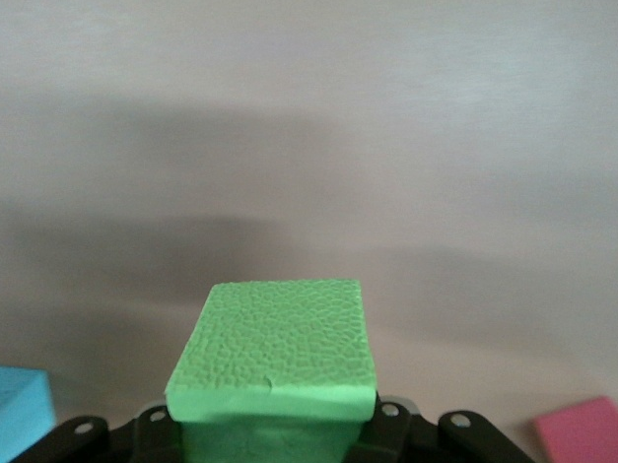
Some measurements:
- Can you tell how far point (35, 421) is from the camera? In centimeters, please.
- 32.6 centimeters
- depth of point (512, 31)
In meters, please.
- 0.229 meters
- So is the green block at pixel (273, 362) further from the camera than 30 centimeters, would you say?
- No
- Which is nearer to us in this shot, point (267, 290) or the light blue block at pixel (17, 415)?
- Point (267, 290)
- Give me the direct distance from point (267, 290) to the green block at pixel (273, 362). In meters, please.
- 0.045 meters
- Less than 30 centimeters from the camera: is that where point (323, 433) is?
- Yes
